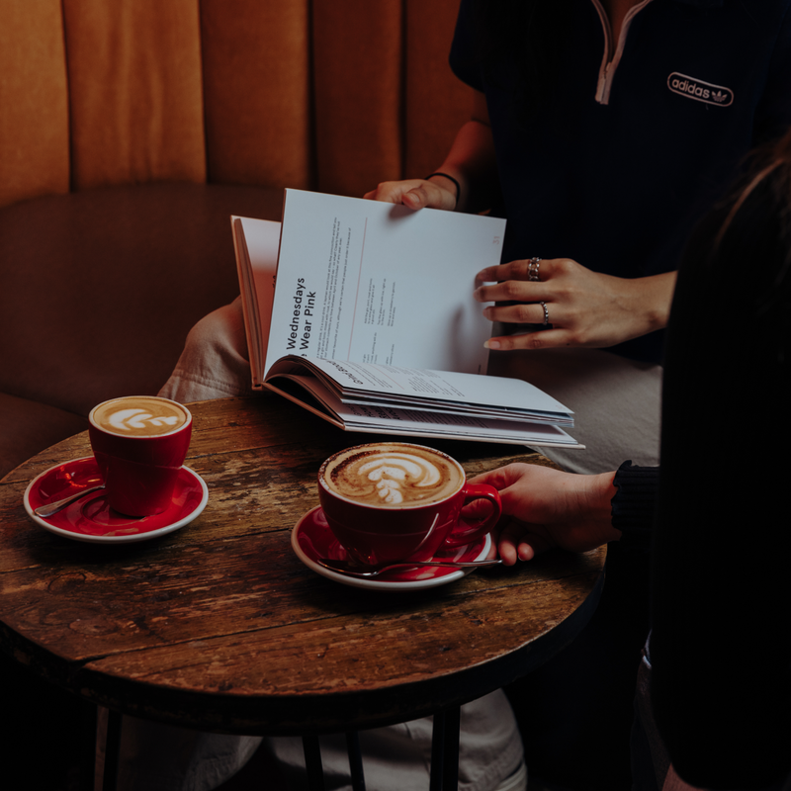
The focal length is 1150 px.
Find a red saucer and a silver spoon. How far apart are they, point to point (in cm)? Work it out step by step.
Red saucer: at (405, 578), depth: about 79.7 cm
Silver spoon: at (388, 566), depth: about 80.0 cm
Gap in the image plane: about 1.5 cm
Depth gap = 80.0 - 79.7 = 0.3 cm
Total distance = sqrt(gap in the image plane^2 + depth gap^2) = sqrt(1.5^2 + 0.3^2) = 1.5 cm
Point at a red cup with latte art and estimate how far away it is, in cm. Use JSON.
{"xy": [399, 501], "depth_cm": 78.4}
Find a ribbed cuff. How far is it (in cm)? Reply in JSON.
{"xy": [635, 501], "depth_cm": 84.8}
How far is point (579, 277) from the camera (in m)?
1.16
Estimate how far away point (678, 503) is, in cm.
63.3
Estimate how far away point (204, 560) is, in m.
0.84
